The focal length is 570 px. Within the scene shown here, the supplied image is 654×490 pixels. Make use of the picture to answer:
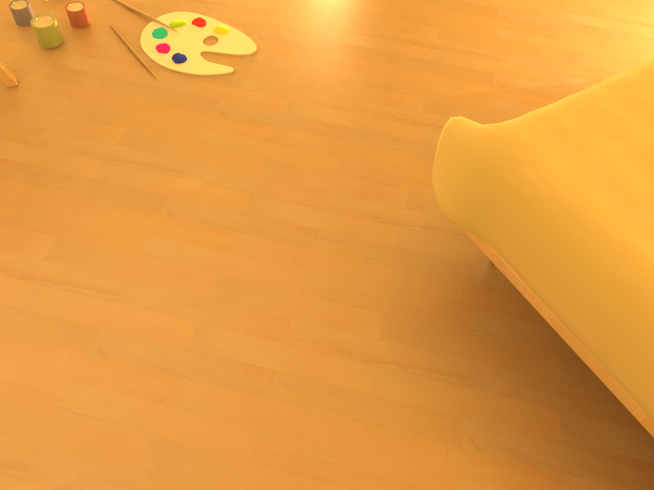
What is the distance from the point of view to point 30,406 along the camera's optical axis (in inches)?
44.2

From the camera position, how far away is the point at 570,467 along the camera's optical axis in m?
1.13

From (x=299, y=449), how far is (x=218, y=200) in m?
0.66

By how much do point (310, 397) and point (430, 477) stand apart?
282 mm

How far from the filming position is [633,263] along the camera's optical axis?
899 mm

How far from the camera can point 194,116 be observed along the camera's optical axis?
1.63 meters

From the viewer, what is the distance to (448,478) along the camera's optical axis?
3.60ft

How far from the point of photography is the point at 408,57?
6.12 feet

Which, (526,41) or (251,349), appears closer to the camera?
(251,349)

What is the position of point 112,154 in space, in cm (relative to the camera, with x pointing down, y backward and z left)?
(-25, -153, 58)

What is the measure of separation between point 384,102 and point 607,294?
1005mm

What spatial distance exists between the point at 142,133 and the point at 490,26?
126 cm

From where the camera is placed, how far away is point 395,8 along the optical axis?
79.8 inches

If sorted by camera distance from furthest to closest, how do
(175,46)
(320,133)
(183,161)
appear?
(175,46)
(320,133)
(183,161)

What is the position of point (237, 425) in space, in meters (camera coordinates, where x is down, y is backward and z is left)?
(0.36, -1.13, 0.18)

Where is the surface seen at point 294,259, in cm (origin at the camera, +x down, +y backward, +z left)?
(3, -137, 8)

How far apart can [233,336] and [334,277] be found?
0.28 m

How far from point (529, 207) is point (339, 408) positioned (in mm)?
547

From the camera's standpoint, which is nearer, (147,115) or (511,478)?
(511,478)

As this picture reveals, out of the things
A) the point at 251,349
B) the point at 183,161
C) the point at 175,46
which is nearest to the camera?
the point at 251,349

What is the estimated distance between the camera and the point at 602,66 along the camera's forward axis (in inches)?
75.4

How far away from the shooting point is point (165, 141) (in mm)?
1565
